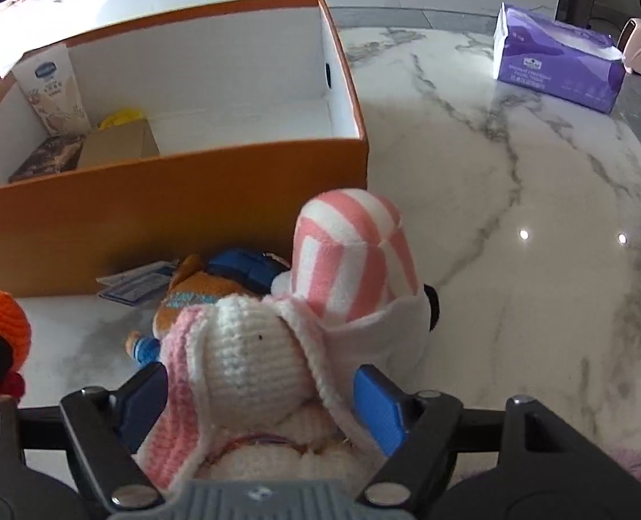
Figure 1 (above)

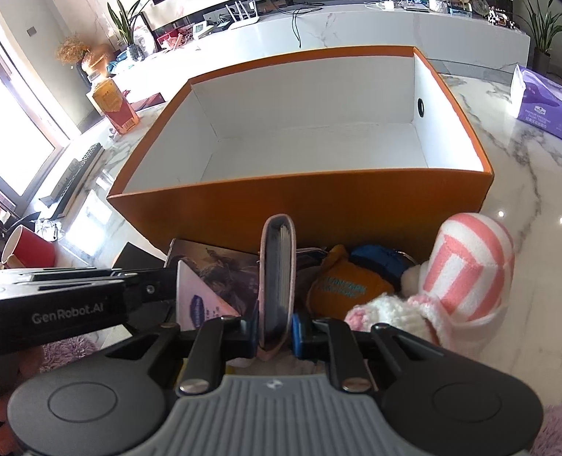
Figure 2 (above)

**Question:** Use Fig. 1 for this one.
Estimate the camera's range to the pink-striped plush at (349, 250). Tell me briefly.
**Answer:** Estimated at 170 mm.

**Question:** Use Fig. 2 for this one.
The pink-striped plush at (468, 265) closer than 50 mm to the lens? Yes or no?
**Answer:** No

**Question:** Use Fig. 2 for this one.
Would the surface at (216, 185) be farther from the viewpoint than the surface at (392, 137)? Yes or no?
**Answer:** No

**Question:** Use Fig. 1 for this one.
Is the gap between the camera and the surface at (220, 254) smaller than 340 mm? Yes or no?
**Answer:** Yes

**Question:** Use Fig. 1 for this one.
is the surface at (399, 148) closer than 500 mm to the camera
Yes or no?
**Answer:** Yes

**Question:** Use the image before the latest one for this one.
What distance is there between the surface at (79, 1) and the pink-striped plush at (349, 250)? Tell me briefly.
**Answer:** About 1927 mm apart.

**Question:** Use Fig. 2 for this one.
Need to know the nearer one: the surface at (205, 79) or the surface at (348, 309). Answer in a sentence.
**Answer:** The surface at (348, 309) is closer to the camera.

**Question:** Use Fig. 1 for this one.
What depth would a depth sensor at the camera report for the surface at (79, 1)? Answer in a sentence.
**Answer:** It's roughly 1379 mm from the lens.

